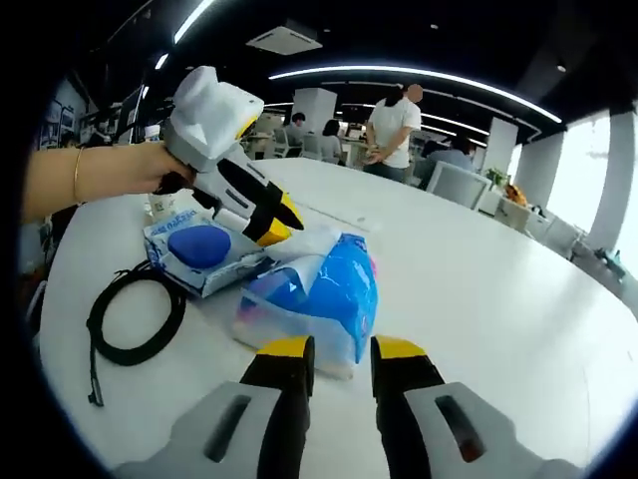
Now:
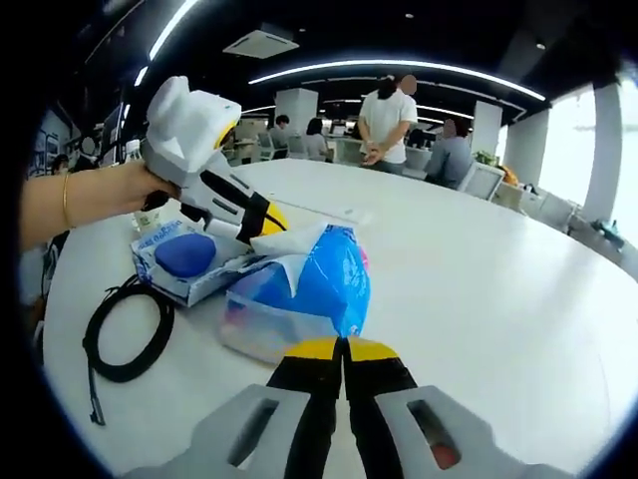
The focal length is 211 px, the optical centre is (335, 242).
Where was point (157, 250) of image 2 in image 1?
[170, 238]
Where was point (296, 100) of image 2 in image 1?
[314, 99]
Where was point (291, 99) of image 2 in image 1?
[310, 98]
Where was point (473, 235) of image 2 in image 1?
[478, 253]
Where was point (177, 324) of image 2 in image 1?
[189, 315]
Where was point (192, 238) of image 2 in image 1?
[207, 229]
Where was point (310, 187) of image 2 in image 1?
[324, 189]
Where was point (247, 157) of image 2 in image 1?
[261, 151]
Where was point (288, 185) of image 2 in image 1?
[303, 185]
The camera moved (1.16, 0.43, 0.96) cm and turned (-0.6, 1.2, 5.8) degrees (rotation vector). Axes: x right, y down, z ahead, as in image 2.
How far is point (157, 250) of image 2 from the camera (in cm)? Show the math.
Match in image 1: (170, 238)
Lens distortion: too large to triangulate
Depth ≈ 20.8 cm
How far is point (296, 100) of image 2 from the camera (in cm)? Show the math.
Match in image 1: (314, 99)
Lens distortion: too large to triangulate
Depth ≈ 394.5 cm
